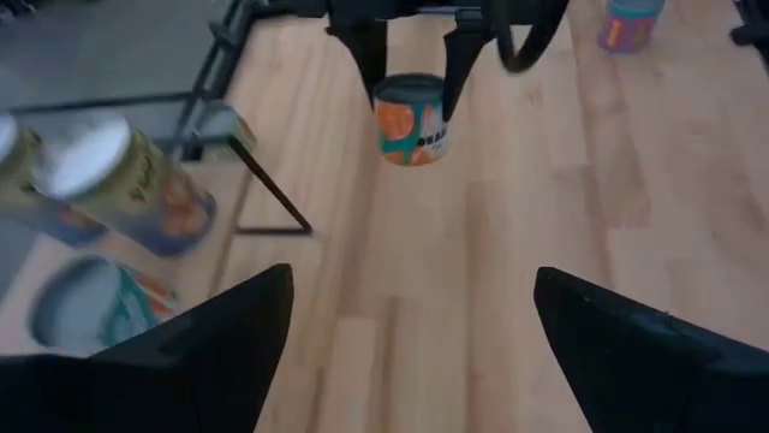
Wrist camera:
End to end, the teal orange-print can located at (410, 92) spans about 0.08 meters.
The estimated width of the teal orange-print can located at (410, 92) is 0.05 meters.
The silver-topped can located at (111, 175) measures 0.06 meters across.
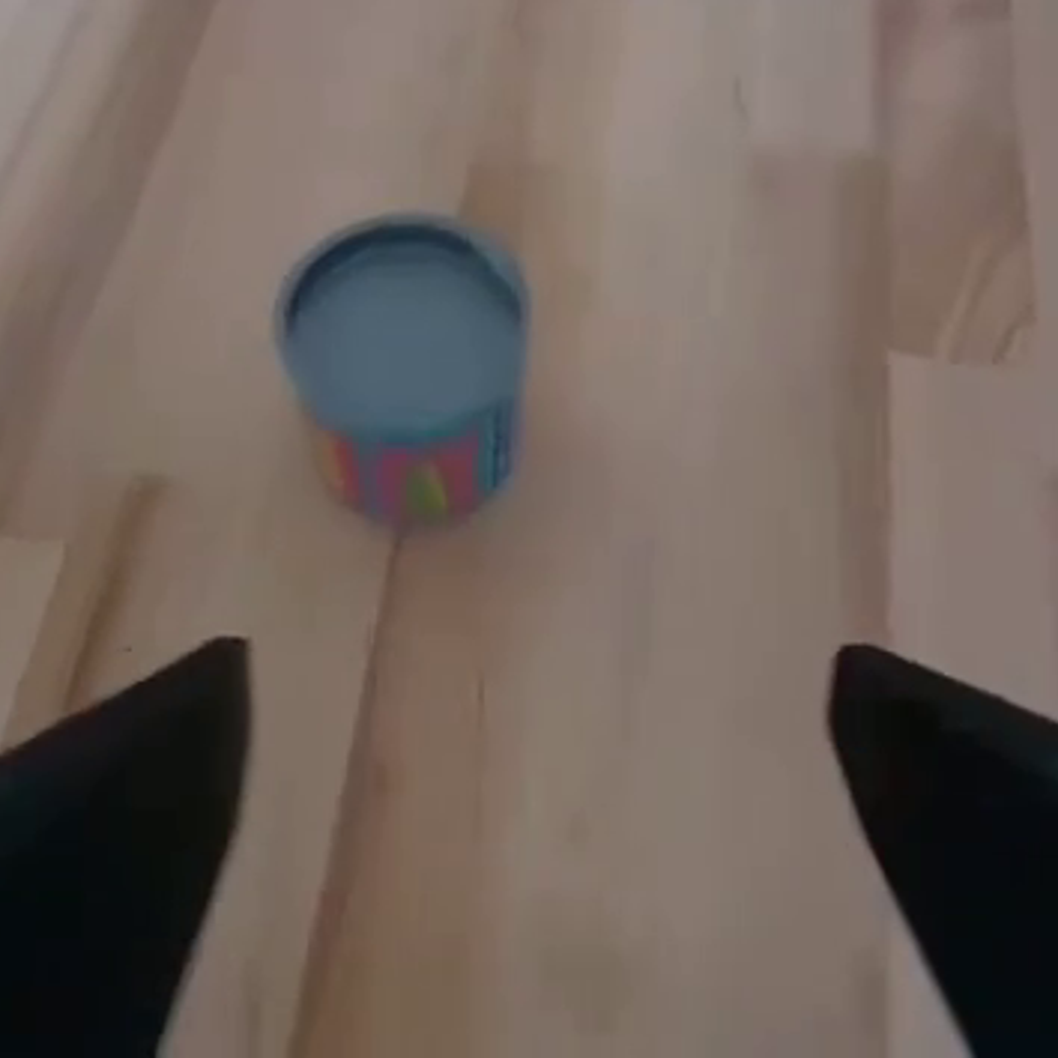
End to end, the can spans about 0.08 meters.
The estimated width of the can is 0.06 meters.
